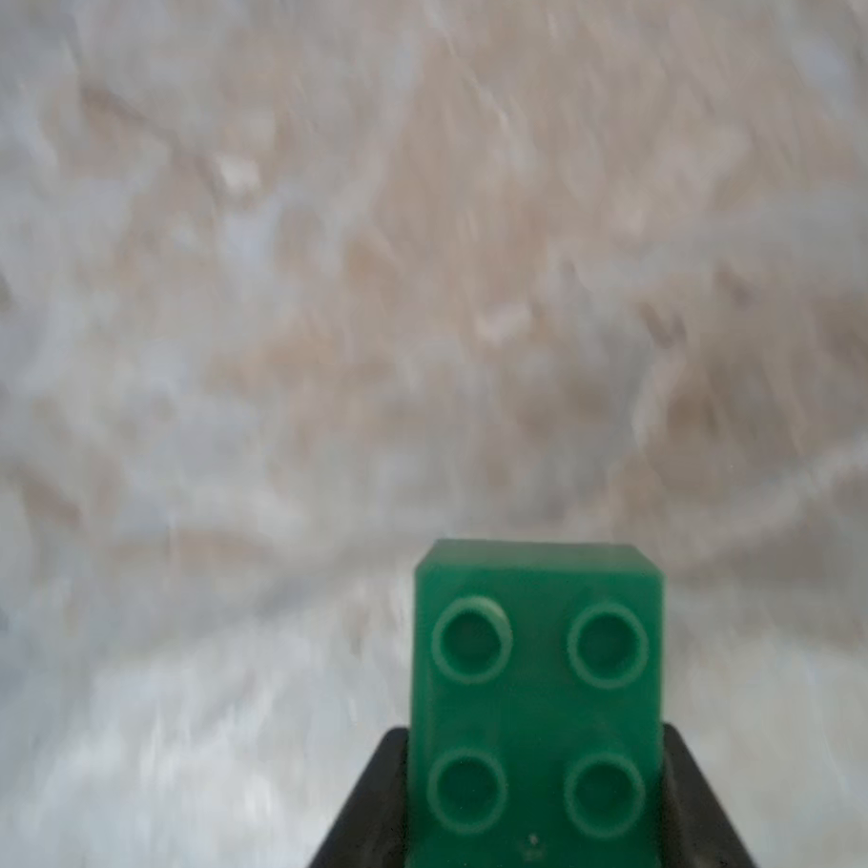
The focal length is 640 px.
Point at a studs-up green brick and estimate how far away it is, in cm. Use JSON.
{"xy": [538, 620], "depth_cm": 7.6}
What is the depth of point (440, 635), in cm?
7.5
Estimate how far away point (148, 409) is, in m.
0.129
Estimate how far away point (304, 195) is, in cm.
12.8
